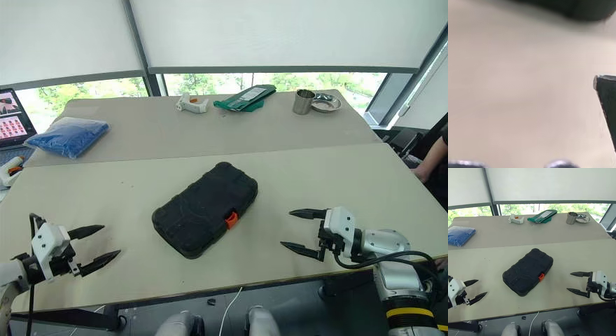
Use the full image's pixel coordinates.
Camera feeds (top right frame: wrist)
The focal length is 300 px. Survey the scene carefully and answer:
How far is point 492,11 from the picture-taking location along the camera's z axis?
0.646 ft

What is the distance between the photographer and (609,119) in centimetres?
10.2

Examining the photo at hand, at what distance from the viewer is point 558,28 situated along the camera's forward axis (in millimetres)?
204

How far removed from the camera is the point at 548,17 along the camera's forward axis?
208 millimetres

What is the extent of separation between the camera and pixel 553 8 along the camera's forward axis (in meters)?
0.206

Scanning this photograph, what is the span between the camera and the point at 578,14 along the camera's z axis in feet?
0.680
